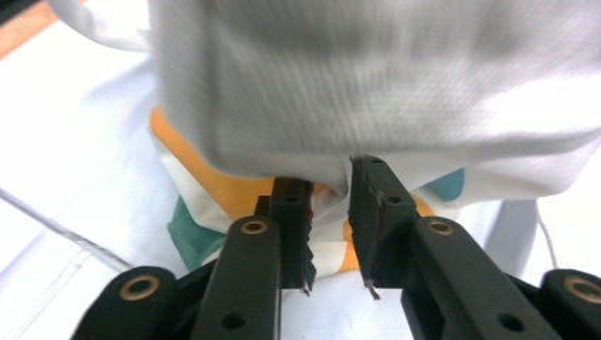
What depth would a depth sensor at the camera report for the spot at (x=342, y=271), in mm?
168
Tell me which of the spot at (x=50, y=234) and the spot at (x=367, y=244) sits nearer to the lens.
spot at (x=367, y=244)
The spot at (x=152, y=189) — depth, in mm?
199
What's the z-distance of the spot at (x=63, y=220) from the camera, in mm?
189
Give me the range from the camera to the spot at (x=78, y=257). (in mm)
178
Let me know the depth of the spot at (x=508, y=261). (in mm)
176
